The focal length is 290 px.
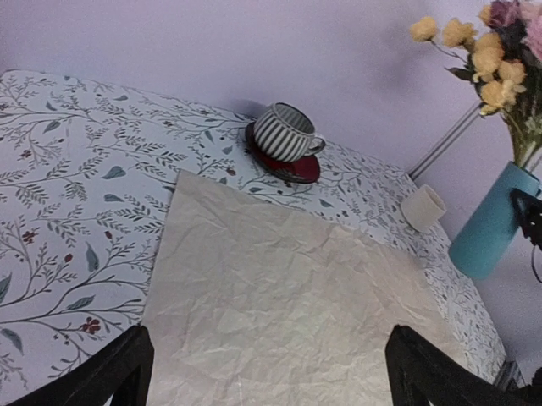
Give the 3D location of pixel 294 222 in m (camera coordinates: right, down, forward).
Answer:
(0.038, 0.035, 0.424)

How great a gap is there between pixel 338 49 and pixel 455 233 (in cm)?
70.1

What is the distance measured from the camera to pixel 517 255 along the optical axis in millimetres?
609

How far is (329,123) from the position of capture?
655mm

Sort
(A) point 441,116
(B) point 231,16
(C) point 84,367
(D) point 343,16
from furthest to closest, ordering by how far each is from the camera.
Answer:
(A) point 441,116
(D) point 343,16
(B) point 231,16
(C) point 84,367

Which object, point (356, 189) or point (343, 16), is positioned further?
point (356, 189)

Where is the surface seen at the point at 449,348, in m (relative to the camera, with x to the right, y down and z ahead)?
(0.328, 0.270, 0.405)

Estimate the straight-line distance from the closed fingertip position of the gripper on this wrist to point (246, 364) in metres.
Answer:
0.189

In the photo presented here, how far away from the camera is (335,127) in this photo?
2.189 ft

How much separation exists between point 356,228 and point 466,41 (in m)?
0.377

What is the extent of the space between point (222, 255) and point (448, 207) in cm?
83.8

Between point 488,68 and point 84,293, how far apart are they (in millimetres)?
544

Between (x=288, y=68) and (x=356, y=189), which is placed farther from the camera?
(x=356, y=189)

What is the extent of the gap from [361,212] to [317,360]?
0.339m

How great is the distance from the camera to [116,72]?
15.70 inches

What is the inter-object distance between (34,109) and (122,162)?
163 millimetres

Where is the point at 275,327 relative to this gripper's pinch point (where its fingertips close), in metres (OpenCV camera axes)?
(0.007, 0.088, 0.200)

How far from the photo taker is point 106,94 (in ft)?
1.277

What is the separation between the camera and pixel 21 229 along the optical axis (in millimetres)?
206

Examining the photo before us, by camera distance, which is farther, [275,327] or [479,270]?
[479,270]

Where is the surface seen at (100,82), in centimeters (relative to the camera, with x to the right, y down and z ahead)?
(-28.0, -19.5, 39.9)

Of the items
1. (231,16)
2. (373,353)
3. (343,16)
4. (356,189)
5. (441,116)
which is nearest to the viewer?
(373,353)

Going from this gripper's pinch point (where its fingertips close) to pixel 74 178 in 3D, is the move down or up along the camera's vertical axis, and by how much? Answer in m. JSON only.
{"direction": "up", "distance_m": 0.076}

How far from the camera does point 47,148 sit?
0.274 metres

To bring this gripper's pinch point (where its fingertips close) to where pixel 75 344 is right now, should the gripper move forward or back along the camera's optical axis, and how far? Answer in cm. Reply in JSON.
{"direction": "forward", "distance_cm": 8.6}

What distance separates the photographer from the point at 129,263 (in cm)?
25.6

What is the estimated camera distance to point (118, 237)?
0.266 metres
